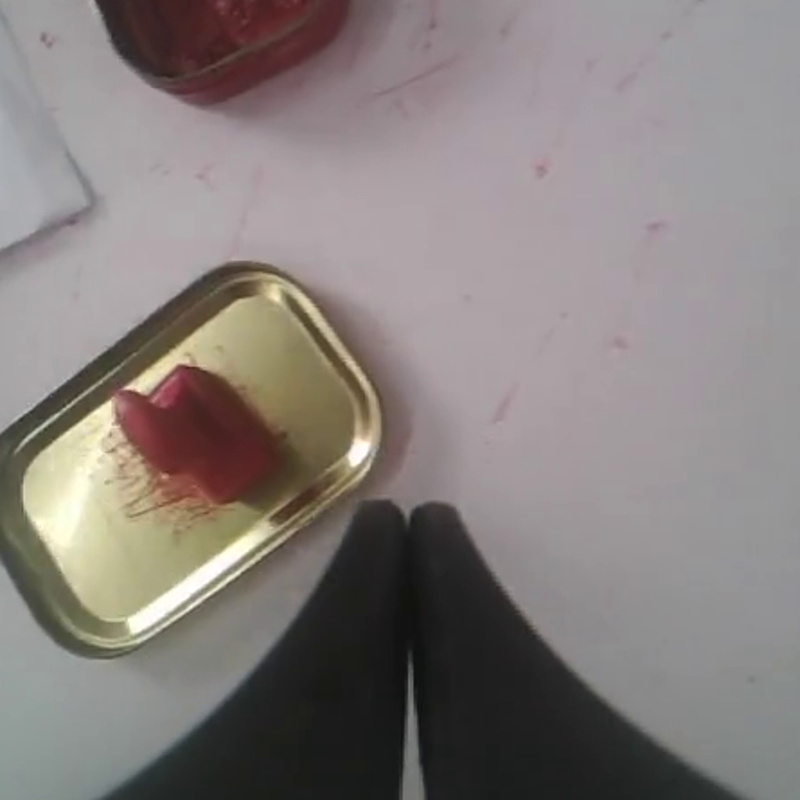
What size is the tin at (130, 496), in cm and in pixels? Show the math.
Physical span ~ 13.3 cm
Edges: (16, 586), (337, 335)
Apparent span = sqrt((337 - 16)**2 + (586 - 335)**2) = 407 px
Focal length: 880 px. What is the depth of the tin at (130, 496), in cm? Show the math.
Depth = focal length * physical span / apparent span = 880 * 13.3 / 407 = 28.8 cm
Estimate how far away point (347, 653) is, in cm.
8.2
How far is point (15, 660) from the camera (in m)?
0.297
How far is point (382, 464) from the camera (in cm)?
28.3
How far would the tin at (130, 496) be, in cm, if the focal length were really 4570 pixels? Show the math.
Depth = focal length * physical span / apparent span = 4570 * 13.3 / 407 = 149.3 cm
